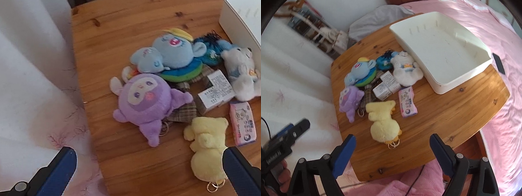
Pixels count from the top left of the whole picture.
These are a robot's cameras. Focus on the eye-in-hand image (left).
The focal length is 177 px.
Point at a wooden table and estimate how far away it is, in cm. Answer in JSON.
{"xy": [147, 182], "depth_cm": 28.5}
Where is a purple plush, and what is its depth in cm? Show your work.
Location: (144, 103)
Edges: (128, 121), (161, 78)
Apparent size = √((161 − 128)² + (121 − 78)²) = 54 px
True size ≈ 8.9 cm
Distance from the camera = focal length × true size / apparent size = 177 × 8.9 / 54 = 29.2 cm
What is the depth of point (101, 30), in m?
0.410
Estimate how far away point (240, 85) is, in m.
0.282
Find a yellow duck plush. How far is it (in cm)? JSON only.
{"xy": [207, 150], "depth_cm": 25.8}
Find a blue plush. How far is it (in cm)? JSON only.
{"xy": [170, 49], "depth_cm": 30.1}
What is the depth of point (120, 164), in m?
0.298
